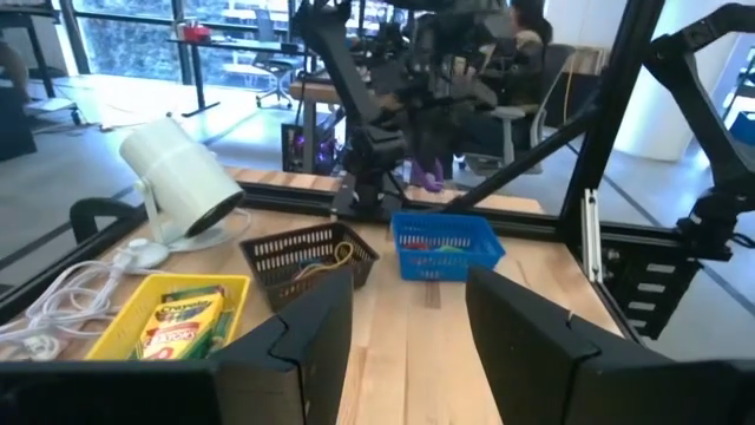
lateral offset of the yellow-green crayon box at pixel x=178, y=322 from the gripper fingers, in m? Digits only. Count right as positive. -0.214
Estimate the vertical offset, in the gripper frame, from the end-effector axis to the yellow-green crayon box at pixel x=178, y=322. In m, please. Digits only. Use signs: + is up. -0.177
